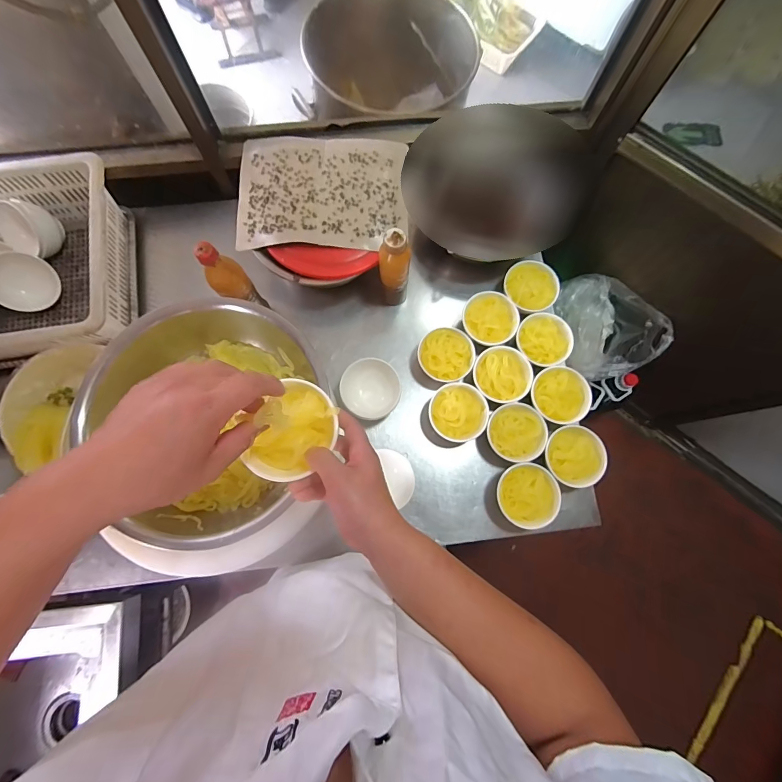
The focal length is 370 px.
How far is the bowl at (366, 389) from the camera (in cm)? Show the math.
Opposite edges: (370, 357), (370, 421)
True span ≈ 12.9 cm
Span in pixels = 421 − 357 = 64 px
Depth = focal length × true span ÷ span in pixels = 370 × 12.9 ÷ 64 = 74.6 cm
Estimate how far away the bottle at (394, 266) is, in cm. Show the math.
Opposite edges: (395, 227), (392, 306)
True span ≈ 15.1 cm
Span in pixels = √((395 − 392)² + (306 − 227)²) = 79 px
Depth = focal length × true span ÷ span in pixels = 370 × 15.1 ÷ 79 = 70.7 cm
